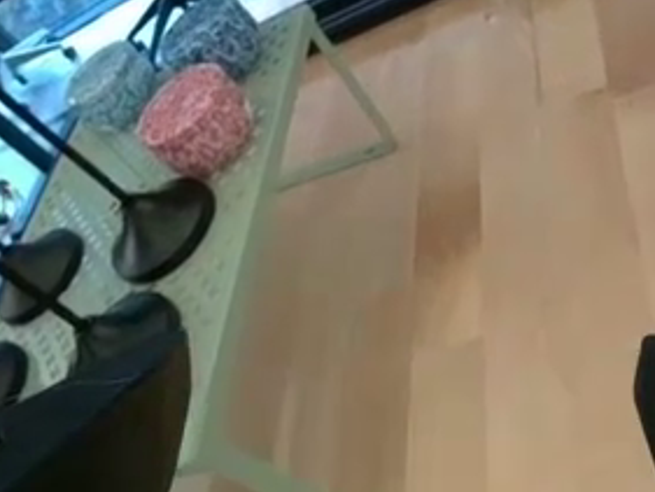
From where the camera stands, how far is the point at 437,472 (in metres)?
0.41

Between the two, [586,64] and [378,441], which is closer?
[378,441]

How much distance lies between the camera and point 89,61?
1.793ft

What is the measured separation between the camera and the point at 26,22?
3584mm

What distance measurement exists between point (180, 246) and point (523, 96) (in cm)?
28.2

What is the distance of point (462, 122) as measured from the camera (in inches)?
22.07

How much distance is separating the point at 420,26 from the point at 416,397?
0.37 meters

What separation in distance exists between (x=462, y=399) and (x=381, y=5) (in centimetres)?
41.4

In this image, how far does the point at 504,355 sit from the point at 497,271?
60 millimetres

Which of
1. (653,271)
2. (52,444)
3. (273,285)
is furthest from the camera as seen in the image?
(273,285)

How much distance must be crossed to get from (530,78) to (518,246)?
0.15 metres

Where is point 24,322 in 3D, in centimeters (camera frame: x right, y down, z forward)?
(-18.2, 4.6, 45.6)

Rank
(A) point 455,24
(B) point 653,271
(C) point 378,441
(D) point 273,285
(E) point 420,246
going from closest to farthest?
(B) point 653,271
(C) point 378,441
(E) point 420,246
(D) point 273,285
(A) point 455,24

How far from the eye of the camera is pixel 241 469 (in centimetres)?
33.6

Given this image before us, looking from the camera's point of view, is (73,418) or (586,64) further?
(586,64)

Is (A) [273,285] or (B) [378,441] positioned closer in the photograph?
(B) [378,441]

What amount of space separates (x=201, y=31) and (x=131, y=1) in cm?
324.2

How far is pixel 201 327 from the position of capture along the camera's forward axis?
1.178 feet

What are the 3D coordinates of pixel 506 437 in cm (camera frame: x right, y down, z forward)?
(9.4, 10.0, 39.3)

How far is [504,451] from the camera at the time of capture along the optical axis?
389 mm

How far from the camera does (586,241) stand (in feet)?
1.44

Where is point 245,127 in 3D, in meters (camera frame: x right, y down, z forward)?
(-0.046, -0.068, 0.431)

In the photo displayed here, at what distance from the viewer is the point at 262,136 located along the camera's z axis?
431 mm
